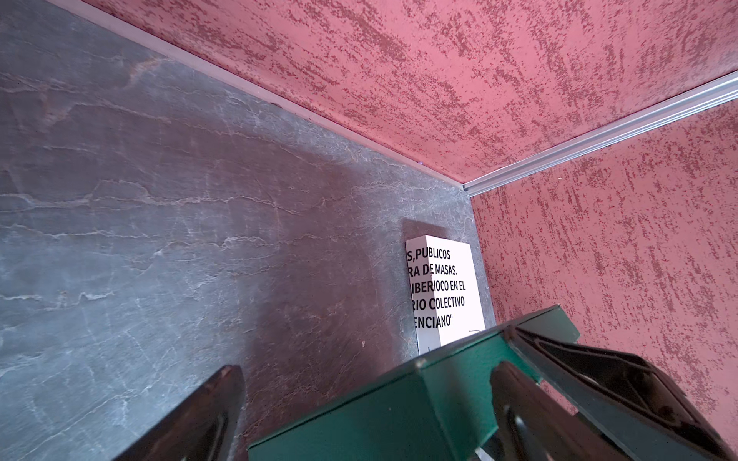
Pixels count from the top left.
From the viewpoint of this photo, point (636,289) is fifty-two centimetres away.
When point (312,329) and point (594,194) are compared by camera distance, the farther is point (594,194).
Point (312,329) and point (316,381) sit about five centimetres from each other.
